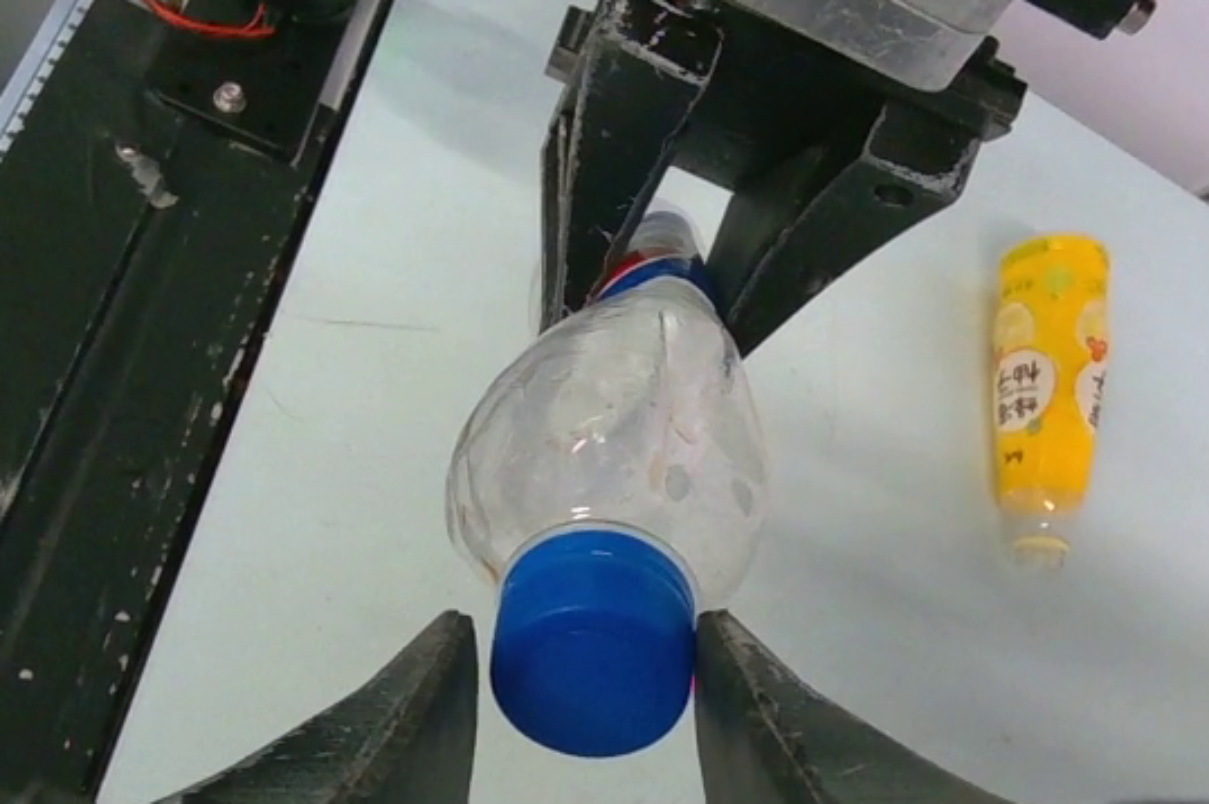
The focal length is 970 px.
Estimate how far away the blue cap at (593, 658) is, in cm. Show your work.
True size ≈ 3.2 cm
Endpoints: (593, 531), (593, 757)
Size in pixels = 757 - 531 = 226 px
Depth = focal length · true size / size in pixels = 970 · 3.2 / 226 = 13.7 cm
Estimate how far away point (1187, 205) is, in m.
0.817
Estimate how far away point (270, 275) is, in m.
0.443
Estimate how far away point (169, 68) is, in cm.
44.5
